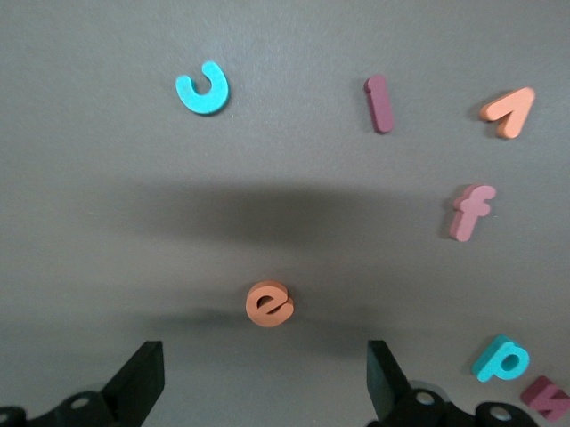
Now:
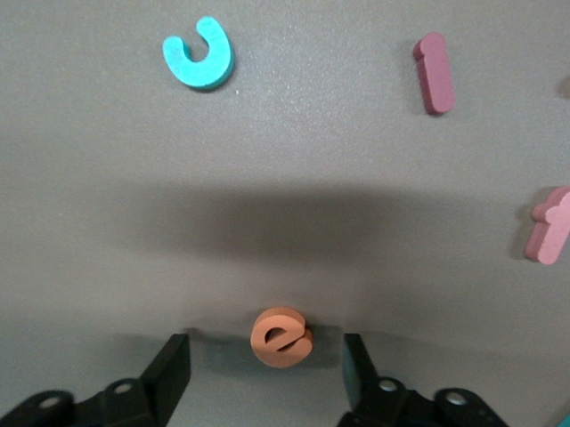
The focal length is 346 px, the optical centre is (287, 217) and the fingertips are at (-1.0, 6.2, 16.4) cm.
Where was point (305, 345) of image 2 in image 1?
[288, 308]
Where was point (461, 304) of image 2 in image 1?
[405, 274]
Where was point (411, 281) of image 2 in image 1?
[368, 258]
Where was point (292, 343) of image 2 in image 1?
[278, 307]
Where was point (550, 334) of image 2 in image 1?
[469, 293]
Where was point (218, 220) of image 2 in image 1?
[217, 213]
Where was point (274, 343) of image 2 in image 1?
[264, 308]
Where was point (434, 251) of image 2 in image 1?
[384, 234]
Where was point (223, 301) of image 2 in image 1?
[221, 277]
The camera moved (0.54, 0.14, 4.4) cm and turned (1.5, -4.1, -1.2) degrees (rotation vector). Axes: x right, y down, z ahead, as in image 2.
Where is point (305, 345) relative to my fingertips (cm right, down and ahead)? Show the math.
Same point in image 1: (288, 308)
Lens distortion: small
Without the rotation = (288, 308) rotated by (-1.5, 4.1, 1.2) degrees = (311, 318)
Shift in y = 318 - 345 = -27 px
Pixels from centre = 318 - 217 = 101 px
Depth = (focal length · move down - pixels from centre · move ahead) / shift = (346 · 0.14 - 101 · 4.4) / (-27) = (48.44 - 444.4) / (-27) = -395.96 / (-27) = 14.7 cm
Right of the camera = (x - centre x) · depth / focal length = (305 - 287) · 14.7 / 346 = 0.8 cm
Down from the camera = (y - centre y) · depth / focal length = (345 - 217) · 14.7 / 346 = 5.4 cm
From the fingertips = (right, down, depth) - fingertips = (0.8, 5.4, 14.7) - (-1.0, 6.2, 16.4) = (1.8, -0.8, -1.7) cm
If I closed now, would that point be between the fingertips? yes
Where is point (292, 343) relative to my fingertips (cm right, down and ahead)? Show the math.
Same point in image 1: (278, 307)
Lens distortion: small
Without the rotation = (278, 307) rotated by (-1.5, 4.1, 1.2) degrees = (301, 317)
Shift in y = 317 - 343 = -26 px
Pixels from centre = 317 - 217 = 100 px
Depth = (focal length · move down - pixels from centre · move ahead) / shift = (346 · 0.14 - 100 · 4.4) / (-26) = (48.44 - 440) / (-26) = -391.56 / (-26) = 15.1 cm
Right of the camera = (x - centre x) · depth / focal length = (292 - 287) · 15.1 / 346 = 0.2 cm
Down from the camera = (y - centre y) · depth / focal length = (343 - 217) · 15.1 / 346 = 5.5 cm
From the fingertips = (right, down, depth) - fingertips = (0.2, 5.5, 15.1) - (-1.0, 6.2, 16.4) = (1.2, -0.7, -1.3) cm
If I closed now, would that point be between the fingertips? yes
